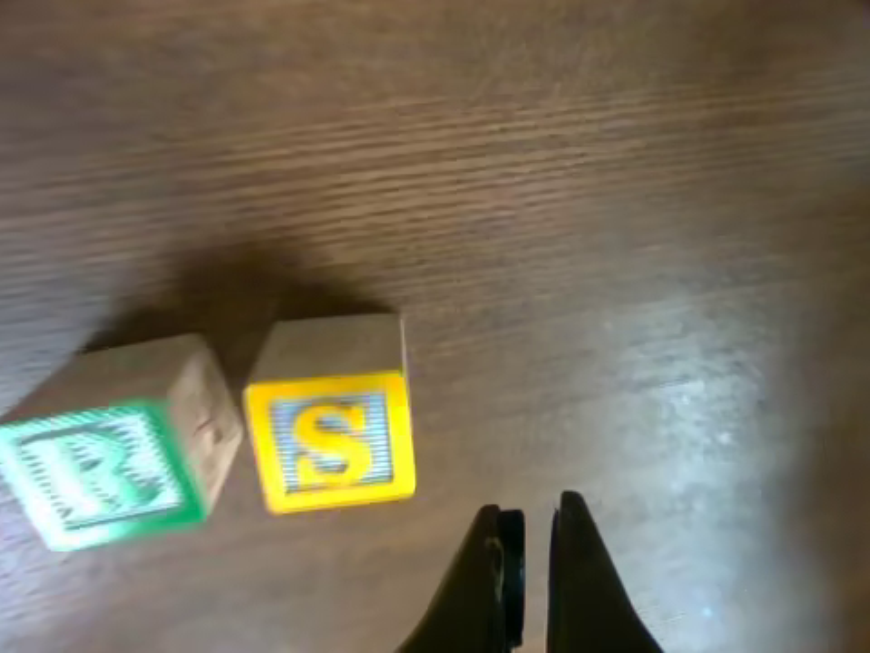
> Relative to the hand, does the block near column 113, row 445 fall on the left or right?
left
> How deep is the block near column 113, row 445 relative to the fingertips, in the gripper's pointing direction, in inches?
0.8 in
